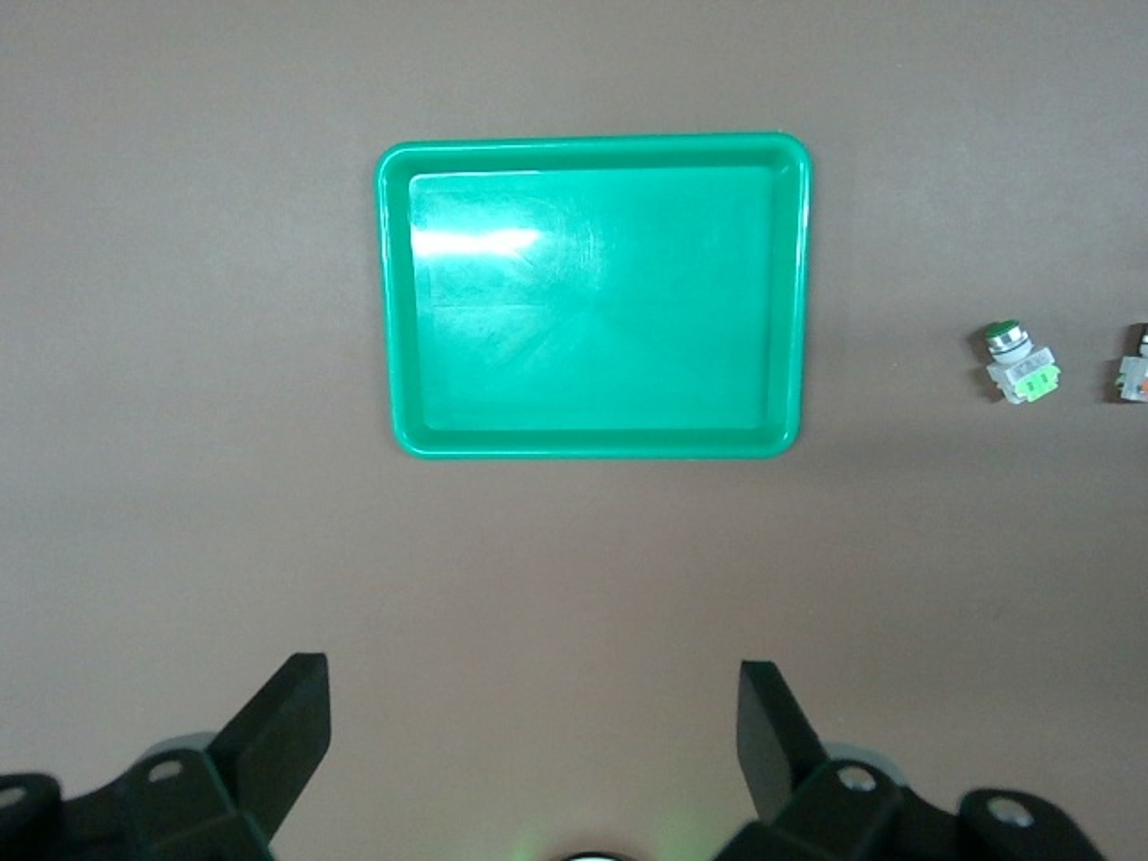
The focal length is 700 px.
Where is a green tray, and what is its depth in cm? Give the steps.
Pixel: (594, 296)
Edge pixels: (384, 295), (806, 295)
Size in pixels = 806 - 384 = 422 px
Physical size ≈ 33.9 cm
Depth = focal length × physical size / size in pixels = 700 × 33.9 / 422 = 56.2 cm
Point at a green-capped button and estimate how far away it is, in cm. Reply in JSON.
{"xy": [1021, 366], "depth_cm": 54.9}
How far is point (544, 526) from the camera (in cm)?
62.4
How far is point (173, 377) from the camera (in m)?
0.607
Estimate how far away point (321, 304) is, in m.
0.588
